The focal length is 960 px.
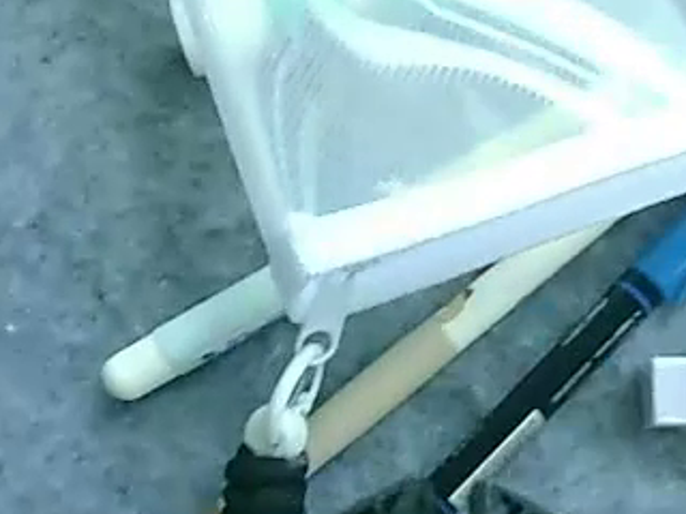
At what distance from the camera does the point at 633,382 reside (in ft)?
0.707

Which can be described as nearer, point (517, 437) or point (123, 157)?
point (517, 437)

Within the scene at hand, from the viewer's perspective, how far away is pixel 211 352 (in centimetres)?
22.0

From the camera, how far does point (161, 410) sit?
0.739ft

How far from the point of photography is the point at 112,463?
223 millimetres

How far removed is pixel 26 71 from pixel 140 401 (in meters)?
0.088

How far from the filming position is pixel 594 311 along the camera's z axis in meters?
0.213

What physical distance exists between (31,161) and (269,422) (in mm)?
95

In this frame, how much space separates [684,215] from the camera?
0.218 meters

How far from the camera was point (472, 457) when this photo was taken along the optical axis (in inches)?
8.09

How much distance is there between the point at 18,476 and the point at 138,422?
0.027m

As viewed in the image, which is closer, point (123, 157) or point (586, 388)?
point (586, 388)

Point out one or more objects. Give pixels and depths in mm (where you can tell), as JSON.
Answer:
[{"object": "blue pen", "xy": [588, 343], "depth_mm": 210}, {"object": "pouch", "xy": [543, 198]}, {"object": "cream-coloured stick", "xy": [412, 356], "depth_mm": 215}, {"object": "white plastic marker", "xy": [185, 343], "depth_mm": 220}]

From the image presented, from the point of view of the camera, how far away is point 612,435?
0.212m

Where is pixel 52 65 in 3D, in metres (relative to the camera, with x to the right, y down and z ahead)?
(-0.070, -0.046, 0.255)

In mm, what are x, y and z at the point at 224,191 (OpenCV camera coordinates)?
(-28, -15, 240)

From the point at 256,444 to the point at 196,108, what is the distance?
0.091 meters

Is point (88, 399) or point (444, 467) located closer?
point (444, 467)
